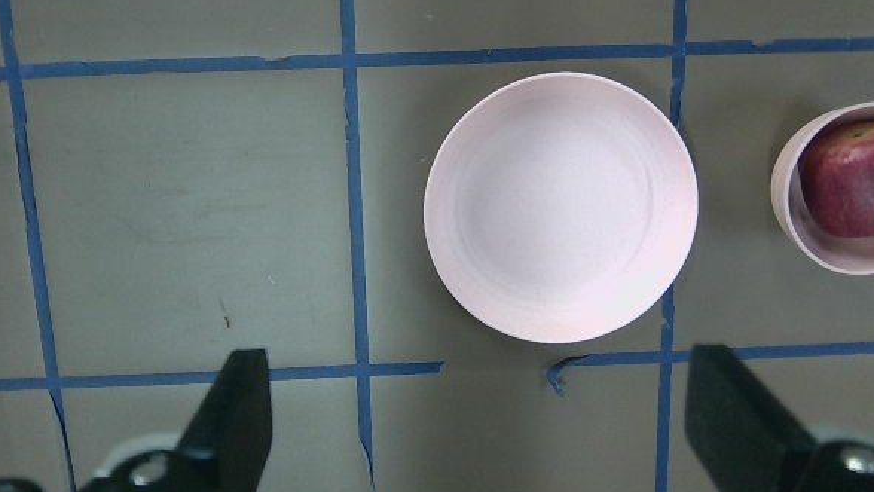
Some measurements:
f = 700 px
> Need the left-right offset of the apple wrt the fingertips.
26.3 cm right
> Sideways move to line up with the bowl at (561, 192), please.
8.0 cm right
> what's the forward distance to the bowl at (561, 192) from the fingertips along the tool axis
36.1 cm
> Ignoring left-right and up-down, how far ahead of the fingers along the gripper's pointing direction is the apple?
31.8 cm
